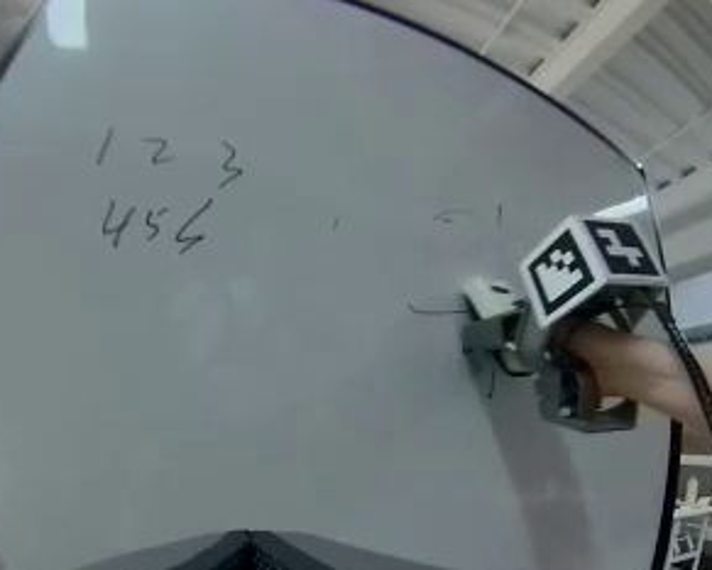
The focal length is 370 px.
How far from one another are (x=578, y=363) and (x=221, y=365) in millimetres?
302

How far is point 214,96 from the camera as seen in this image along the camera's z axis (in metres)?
0.383

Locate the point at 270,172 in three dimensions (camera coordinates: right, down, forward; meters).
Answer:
(-0.086, -0.121, 0.382)

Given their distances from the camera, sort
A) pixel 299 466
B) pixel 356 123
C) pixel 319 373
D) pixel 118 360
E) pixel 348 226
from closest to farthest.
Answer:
pixel 118 360
pixel 299 466
pixel 319 373
pixel 348 226
pixel 356 123

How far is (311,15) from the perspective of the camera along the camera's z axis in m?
0.498

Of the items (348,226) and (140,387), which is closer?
(140,387)

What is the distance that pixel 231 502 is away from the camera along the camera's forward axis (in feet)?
0.875

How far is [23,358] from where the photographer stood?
0.734ft

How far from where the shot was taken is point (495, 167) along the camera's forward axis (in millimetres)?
550

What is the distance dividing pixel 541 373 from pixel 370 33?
520 millimetres

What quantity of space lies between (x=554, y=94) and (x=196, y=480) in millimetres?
2574

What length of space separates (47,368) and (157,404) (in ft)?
0.338

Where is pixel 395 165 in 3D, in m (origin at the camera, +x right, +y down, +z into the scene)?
(0.050, -0.146, 0.461)

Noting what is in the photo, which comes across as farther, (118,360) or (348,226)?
(348,226)

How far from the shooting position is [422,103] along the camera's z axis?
1.717 feet

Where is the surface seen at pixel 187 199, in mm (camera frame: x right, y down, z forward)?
(-159, -88, 333)

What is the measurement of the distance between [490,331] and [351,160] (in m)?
0.240

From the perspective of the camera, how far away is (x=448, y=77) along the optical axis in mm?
576

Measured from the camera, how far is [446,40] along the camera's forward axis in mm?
611

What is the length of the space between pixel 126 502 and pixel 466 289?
0.419 m

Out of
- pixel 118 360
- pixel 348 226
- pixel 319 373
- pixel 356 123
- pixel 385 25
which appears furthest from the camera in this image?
pixel 385 25

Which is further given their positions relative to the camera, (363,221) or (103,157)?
(363,221)

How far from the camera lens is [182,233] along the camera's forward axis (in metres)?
0.320
